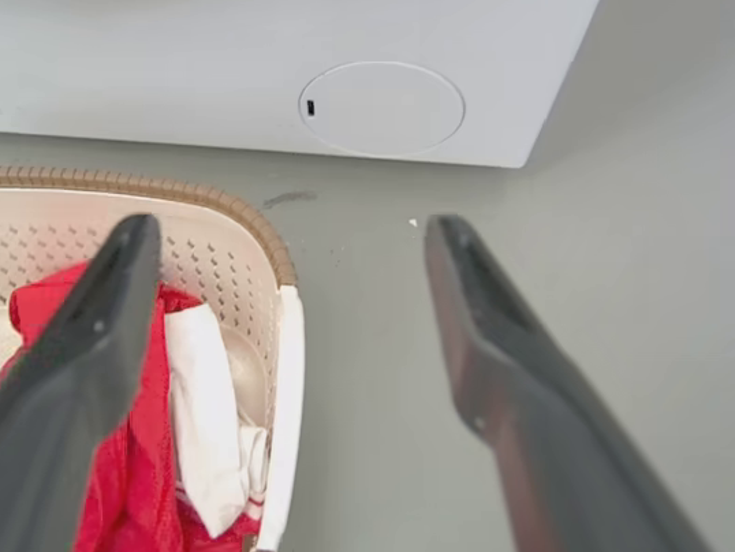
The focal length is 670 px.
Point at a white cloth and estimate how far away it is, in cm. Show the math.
Location: (219, 444)
Opposite edges: (203, 304), (232, 523)
Size in the image = sqrt((232 - 203)^2 + (523 - 304)^2) = 221 px
Physical size: about 12.6 cm
Distance from the camera = focal length * physical size / size in the image = 670 * 12.6 / 221 = 38.2 cm
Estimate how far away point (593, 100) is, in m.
0.57
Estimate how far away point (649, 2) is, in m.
0.63
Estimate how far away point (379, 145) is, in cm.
50.9
